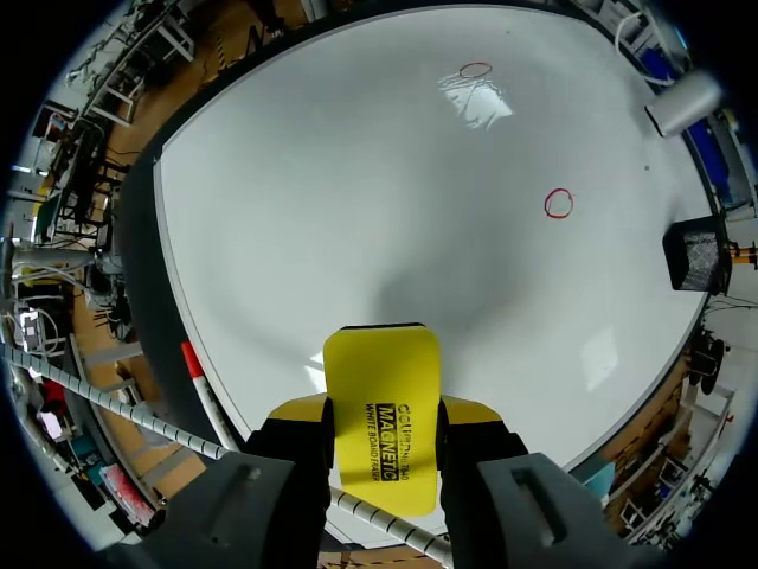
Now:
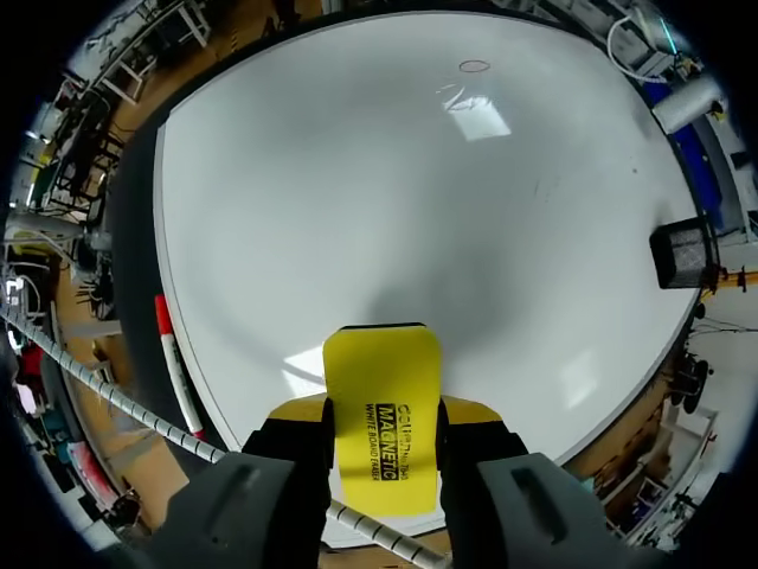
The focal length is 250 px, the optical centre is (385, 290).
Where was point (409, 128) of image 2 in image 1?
[410, 128]
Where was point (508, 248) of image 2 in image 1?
[516, 249]
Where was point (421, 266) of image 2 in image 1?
[428, 272]
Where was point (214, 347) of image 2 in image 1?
[233, 358]
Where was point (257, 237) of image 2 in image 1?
[265, 251]
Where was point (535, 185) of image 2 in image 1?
[542, 181]
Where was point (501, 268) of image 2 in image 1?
[509, 270]
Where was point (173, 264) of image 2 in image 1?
[184, 280]
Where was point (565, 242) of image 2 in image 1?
[573, 239]
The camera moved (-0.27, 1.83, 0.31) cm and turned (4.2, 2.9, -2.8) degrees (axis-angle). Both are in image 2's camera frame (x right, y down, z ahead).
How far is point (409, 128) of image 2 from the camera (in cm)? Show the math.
Match in image 1: (410, 128)
Lens distortion: too large to triangulate
Depth by eye ≈ 17.4 cm
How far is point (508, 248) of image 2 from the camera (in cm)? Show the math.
Match in image 1: (516, 249)
Lens distortion: too large to triangulate
Depth by eye ≈ 17.1 cm
